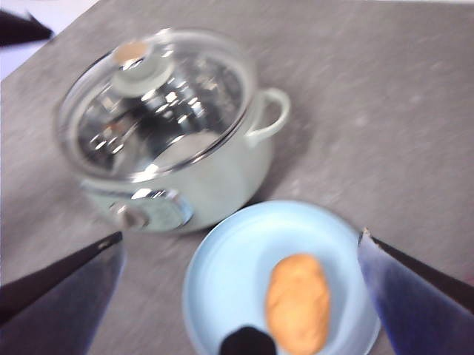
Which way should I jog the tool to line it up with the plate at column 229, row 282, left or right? Left.
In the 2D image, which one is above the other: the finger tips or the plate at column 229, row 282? The finger tips.
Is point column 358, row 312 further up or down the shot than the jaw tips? Down.
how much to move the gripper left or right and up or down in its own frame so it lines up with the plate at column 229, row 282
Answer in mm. Left 15 mm; down 176 mm.
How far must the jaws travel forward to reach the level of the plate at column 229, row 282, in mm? About 194 mm.
